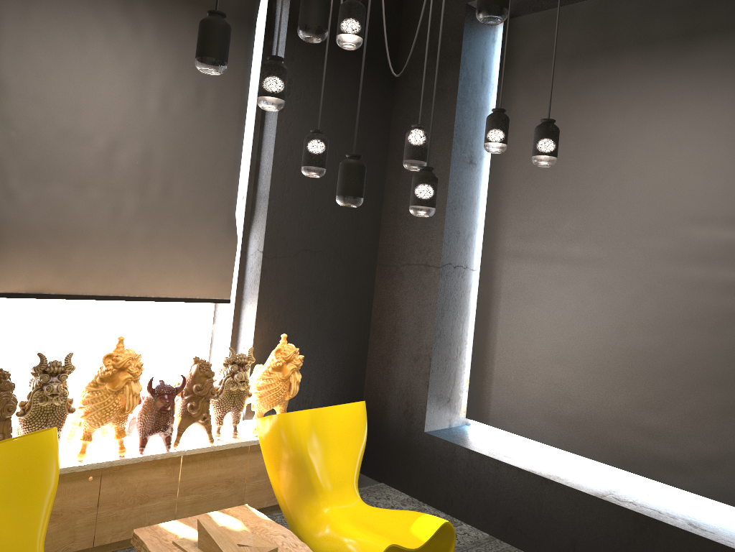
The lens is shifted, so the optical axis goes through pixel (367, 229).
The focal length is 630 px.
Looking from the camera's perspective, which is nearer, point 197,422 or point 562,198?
point 197,422

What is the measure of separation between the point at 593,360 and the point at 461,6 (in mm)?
2727

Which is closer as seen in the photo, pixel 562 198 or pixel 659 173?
pixel 659 173

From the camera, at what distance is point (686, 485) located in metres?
3.71

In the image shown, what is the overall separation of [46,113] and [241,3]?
158 centimetres

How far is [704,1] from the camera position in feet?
12.8

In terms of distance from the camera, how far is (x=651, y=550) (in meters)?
3.41

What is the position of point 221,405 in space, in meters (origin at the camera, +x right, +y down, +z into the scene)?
(-0.89, 1.07, 3.86)

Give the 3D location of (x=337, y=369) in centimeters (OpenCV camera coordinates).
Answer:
(-23, 109, 496)

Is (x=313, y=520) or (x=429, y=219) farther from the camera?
(x=429, y=219)

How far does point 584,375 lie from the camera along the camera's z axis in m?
4.24

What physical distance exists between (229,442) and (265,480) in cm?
42

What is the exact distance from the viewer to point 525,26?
4873mm

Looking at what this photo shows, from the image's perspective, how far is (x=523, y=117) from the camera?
4.80m

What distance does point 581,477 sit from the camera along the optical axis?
3976mm

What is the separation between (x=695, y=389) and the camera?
12.2ft

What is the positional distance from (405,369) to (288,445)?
1661 mm

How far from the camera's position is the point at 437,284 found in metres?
4.70

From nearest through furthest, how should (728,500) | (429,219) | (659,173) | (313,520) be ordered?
1. (313,520)
2. (728,500)
3. (659,173)
4. (429,219)

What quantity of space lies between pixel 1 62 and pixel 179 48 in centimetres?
109

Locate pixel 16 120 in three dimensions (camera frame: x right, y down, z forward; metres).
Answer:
(-1.96, -0.61, 3.56)

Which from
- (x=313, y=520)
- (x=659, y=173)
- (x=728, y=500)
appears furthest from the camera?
(x=659, y=173)

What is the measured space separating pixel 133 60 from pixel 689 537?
4.17 m
